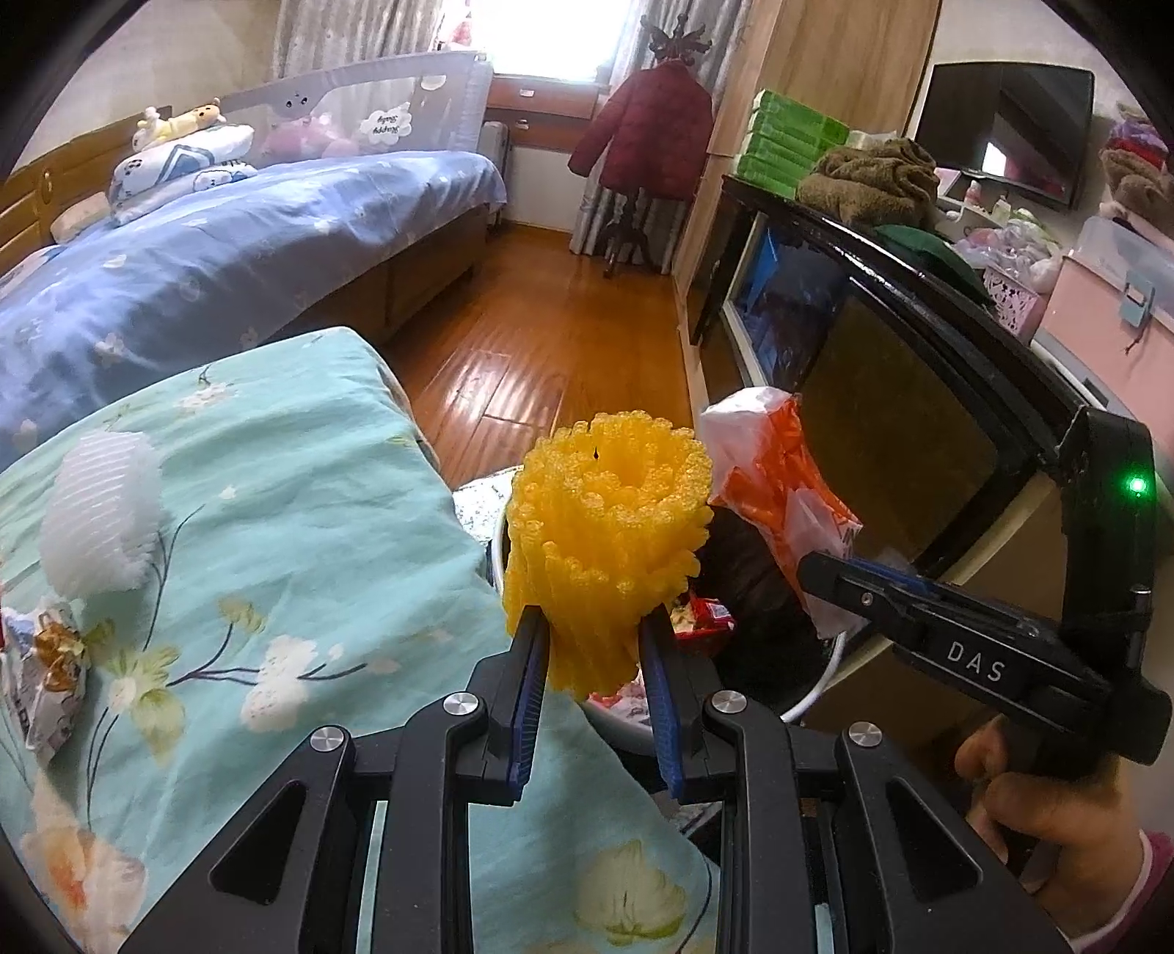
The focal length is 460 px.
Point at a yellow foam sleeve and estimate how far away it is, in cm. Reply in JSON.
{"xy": [609, 514], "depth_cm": 9.8}
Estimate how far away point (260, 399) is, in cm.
21.1
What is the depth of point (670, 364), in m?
1.437
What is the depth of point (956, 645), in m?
0.107
